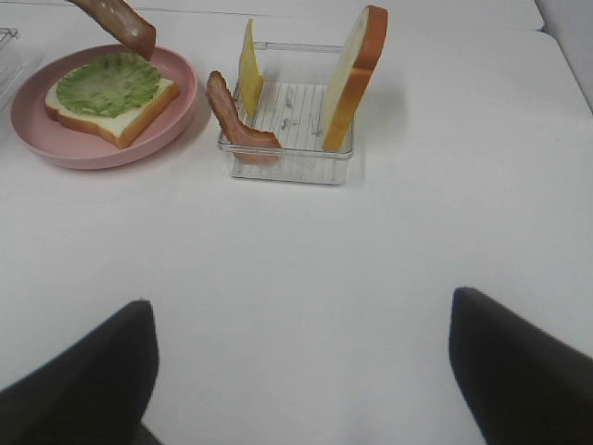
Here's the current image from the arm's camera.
[request] Point the gripper at the bread @ (363, 46): going by the camera picture, up or down?
[reply] Up
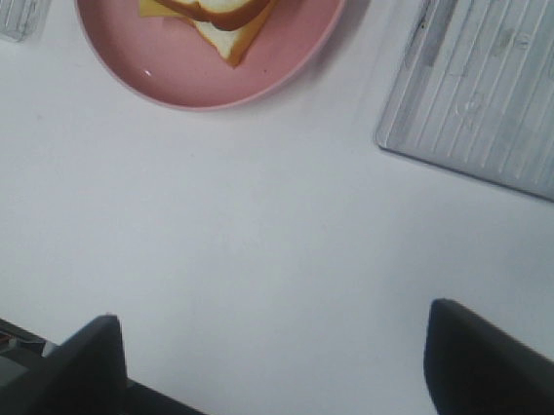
[request] Point the gripper at the bread @ (231, 44): going by the camera picture, up or down?
[reply] Up
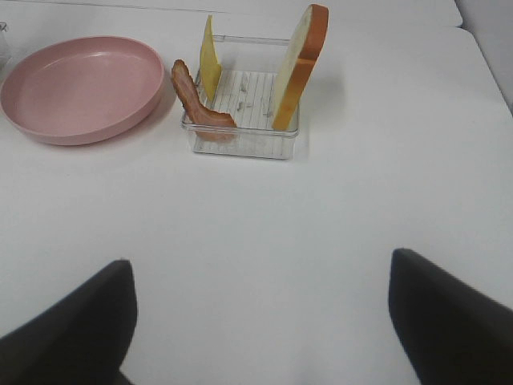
[request] Point the gripper at the bread @ (305, 46): going by the camera picture, up or down?
[reply] Up
